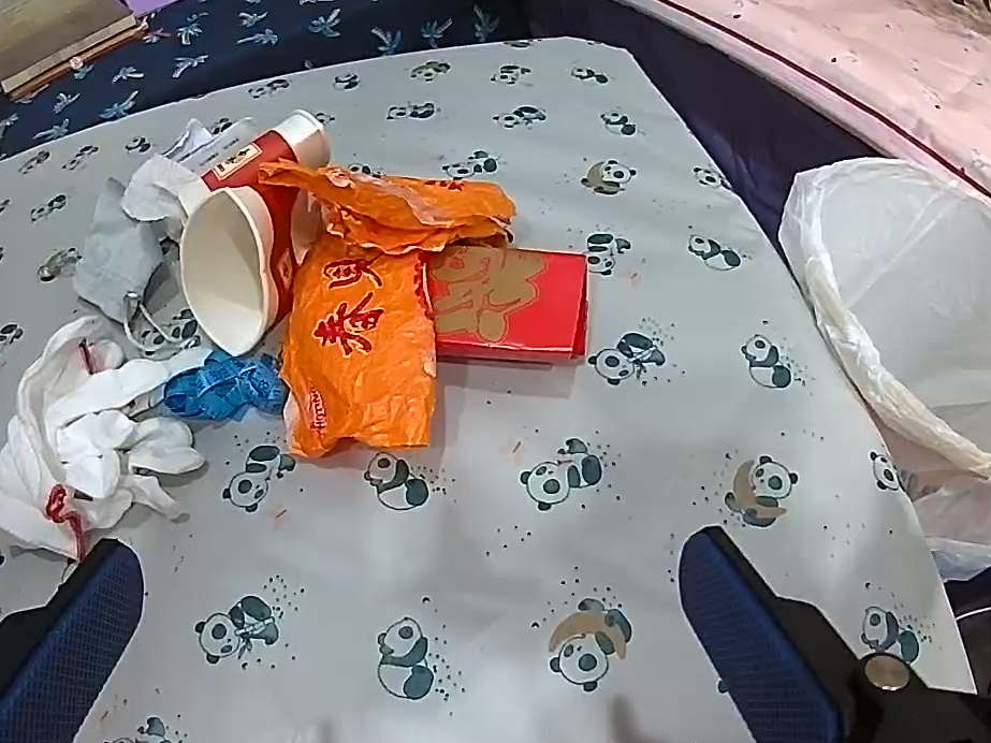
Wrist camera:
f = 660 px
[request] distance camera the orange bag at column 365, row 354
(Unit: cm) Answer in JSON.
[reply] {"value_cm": 28.3}
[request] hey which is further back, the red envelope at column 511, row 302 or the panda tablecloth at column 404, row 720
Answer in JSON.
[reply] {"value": "red envelope"}
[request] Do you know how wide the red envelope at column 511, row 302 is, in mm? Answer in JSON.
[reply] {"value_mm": 70}
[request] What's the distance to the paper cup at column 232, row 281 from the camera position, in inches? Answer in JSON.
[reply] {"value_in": 12.4}
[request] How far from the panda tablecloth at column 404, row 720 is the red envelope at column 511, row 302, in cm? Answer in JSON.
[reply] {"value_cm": 18.1}
